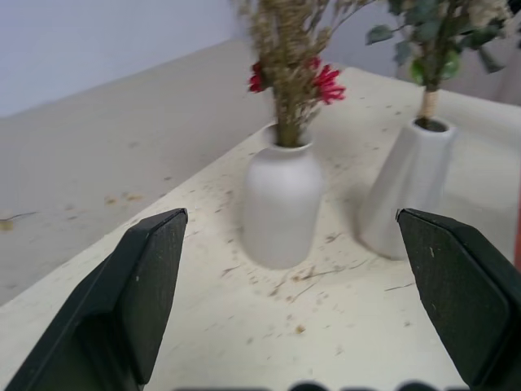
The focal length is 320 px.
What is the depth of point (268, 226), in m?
0.303
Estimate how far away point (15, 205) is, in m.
0.373
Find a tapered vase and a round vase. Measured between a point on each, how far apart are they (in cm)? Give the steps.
Tapered vase: pixel (409, 187), depth ~ 30.6 cm
Round vase: pixel (281, 204), depth ~ 29.1 cm
Offset across the image ~ 12.4 cm
Depth offset = 30.6 - 29.1 = 1.5 cm
Straight-line distance = sqrt(offset across the image**2 + depth offset**2) = sqrt(12.4**2 + 1.5**2) = 12.5 cm
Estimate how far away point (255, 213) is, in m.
0.304
